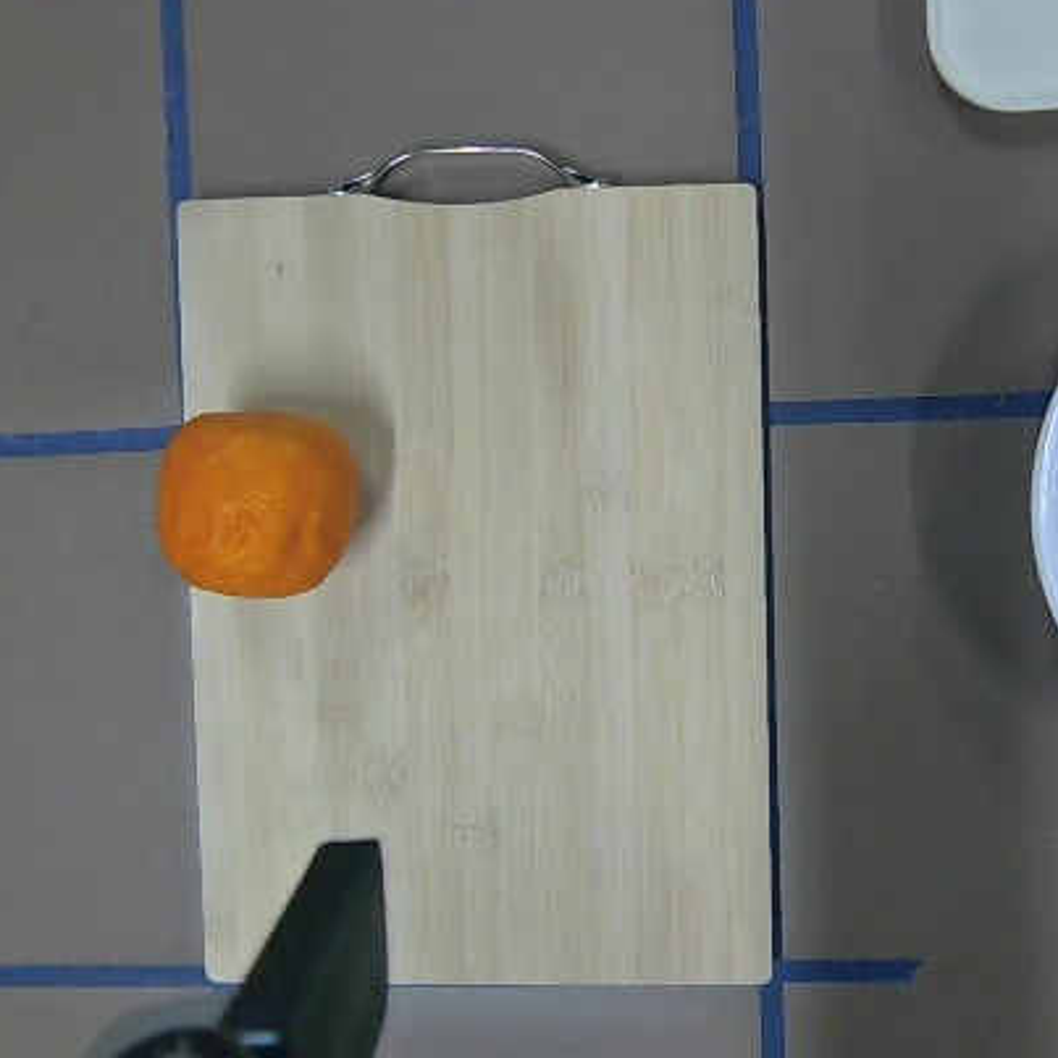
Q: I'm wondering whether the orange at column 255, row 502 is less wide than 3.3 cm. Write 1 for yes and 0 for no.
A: 0
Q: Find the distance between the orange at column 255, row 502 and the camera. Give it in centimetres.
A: 44.2 cm
